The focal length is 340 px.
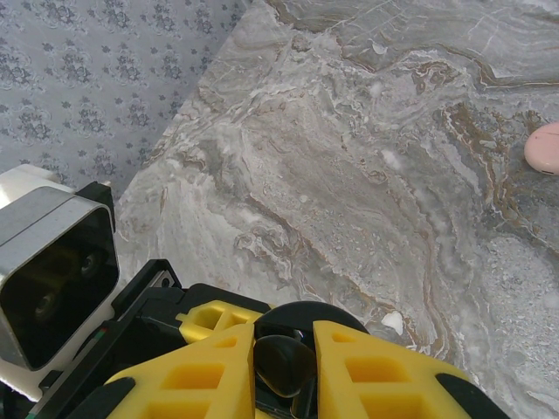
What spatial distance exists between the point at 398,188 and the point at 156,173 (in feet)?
1.391

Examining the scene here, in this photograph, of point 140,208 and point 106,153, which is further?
point 106,153

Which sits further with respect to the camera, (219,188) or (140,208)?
(140,208)

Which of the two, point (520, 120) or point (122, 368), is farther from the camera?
point (520, 120)

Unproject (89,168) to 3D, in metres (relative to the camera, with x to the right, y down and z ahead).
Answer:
(-0.357, -0.077, 0.633)

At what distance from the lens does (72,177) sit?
616 millimetres

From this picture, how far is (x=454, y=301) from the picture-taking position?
30.6cm

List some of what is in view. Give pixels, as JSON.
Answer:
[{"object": "pink disc", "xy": [546, 146]}]

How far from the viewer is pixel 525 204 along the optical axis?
30.9cm

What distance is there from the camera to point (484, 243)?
1.026 feet

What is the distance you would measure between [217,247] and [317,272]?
15.6 centimetres

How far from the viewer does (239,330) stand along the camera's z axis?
8.5cm

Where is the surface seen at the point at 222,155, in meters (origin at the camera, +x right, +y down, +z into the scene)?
(-0.092, -0.086, 0.540)

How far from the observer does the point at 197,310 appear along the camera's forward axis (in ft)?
0.475

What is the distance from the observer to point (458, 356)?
289mm

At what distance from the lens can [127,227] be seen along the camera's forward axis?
588 mm

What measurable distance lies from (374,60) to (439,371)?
18.71 inches

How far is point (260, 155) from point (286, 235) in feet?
0.454
